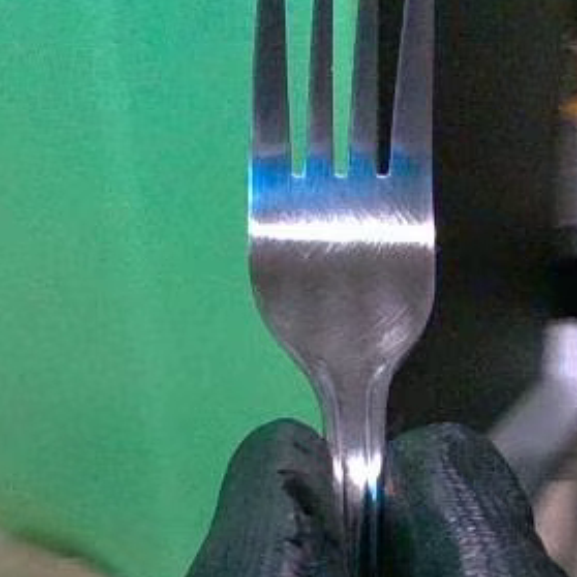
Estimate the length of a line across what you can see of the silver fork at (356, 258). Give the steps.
True size ≈ 2.4 cm
Edges: (251, 258), (433, 258)
Apparent size = 433 − 251 = 182 px
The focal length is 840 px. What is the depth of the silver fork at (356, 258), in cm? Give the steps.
Depth = focal length × true size / apparent size = 840 × 2.4 / 182 = 11.1 cm
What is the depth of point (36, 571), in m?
0.332
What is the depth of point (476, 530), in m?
0.072
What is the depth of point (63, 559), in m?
0.337
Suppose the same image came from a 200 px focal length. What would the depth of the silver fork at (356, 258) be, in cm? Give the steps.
Depth = focal length × true size / apparent size = 200 × 2.4 / 182 = 2.6 cm
